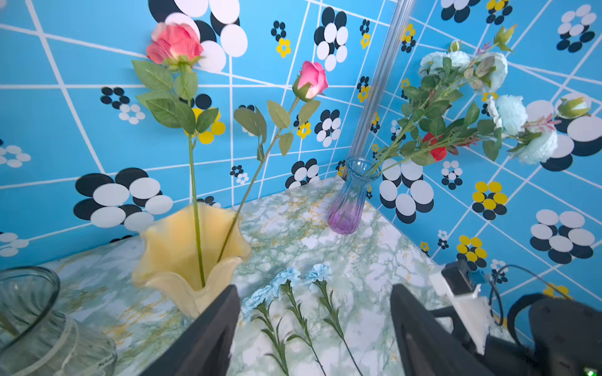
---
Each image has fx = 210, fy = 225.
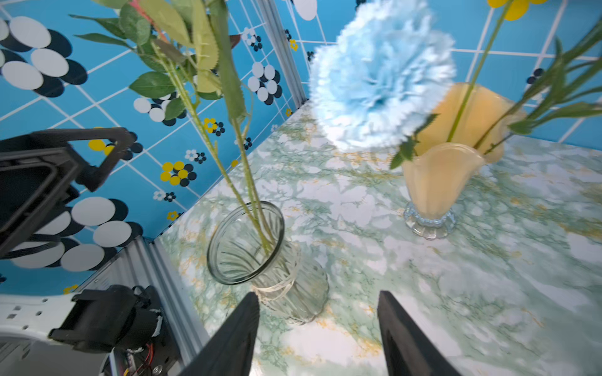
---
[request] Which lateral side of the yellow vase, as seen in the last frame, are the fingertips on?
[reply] left
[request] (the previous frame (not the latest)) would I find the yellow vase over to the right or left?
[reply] left
